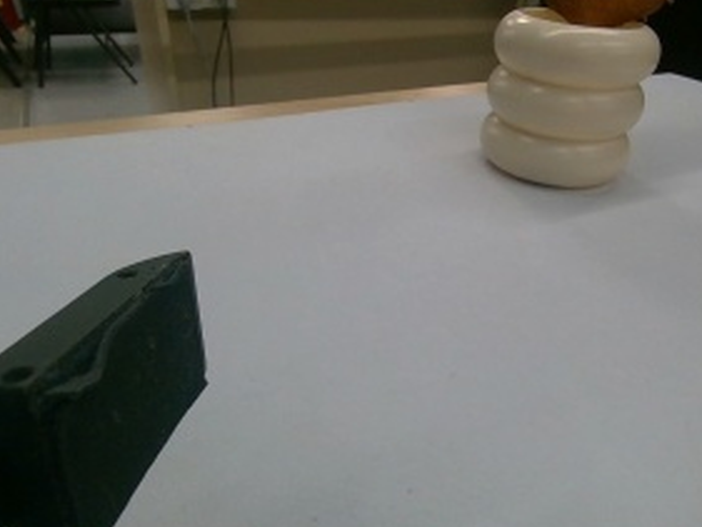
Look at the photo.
Prompt: Find the distance between the cup located at x=570, y=98 and the surface at x=206, y=408. [millimeters] Roughly is fine. Number only.
Response: 264

Prompt: Find the distance between the surface at x=341, y=318 and the surface at x=693, y=236. [millimeters] Roughly is fine. Number only.
Response: 214

Prompt: Find the distance between the surface at x=383, y=465 and the surface at x=360, y=43. [millimeters] Roughly is fine. Number only.
Response: 1619

Prompt: Find the distance between the surface at x=673, y=191 and the surface at x=573, y=345. [millimeters] Roughly is fine. Number only.
Response: 199

